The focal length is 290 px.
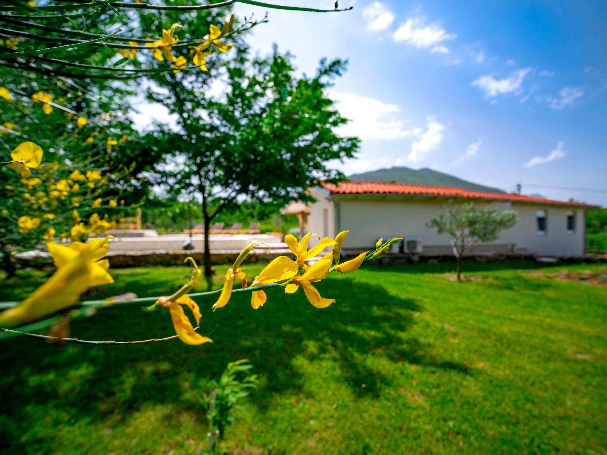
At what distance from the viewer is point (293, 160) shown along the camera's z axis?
224 inches

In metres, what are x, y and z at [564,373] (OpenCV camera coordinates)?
(2.71, 1.51, 3.02)

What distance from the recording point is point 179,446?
76.5 inches

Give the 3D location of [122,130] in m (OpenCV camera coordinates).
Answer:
(-2.98, -1.60, 4.80)

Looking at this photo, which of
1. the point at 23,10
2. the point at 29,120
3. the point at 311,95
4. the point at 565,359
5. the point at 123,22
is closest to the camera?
the point at 23,10

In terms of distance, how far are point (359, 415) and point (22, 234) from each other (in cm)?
284

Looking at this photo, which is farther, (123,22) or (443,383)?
(443,383)

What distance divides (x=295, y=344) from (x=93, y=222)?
8.10 ft

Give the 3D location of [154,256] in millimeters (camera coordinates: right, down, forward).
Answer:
(-4612, 915, 9023)

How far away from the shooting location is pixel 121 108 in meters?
2.72

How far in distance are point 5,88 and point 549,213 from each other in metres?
18.0

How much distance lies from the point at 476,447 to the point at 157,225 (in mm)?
35660

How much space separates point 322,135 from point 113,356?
15.0ft

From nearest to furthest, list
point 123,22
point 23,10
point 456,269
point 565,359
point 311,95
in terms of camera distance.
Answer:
point 23,10 < point 123,22 < point 565,359 < point 311,95 < point 456,269

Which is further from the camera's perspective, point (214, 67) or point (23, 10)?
point (214, 67)

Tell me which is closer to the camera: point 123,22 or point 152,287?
point 123,22

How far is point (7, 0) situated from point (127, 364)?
324 centimetres

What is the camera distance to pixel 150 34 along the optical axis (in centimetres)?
398

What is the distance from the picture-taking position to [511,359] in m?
3.21

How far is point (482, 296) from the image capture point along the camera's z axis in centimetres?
581

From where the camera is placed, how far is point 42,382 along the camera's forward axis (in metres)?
2.56

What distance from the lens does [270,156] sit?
219 inches

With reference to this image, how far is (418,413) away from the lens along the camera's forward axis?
7.70 feet
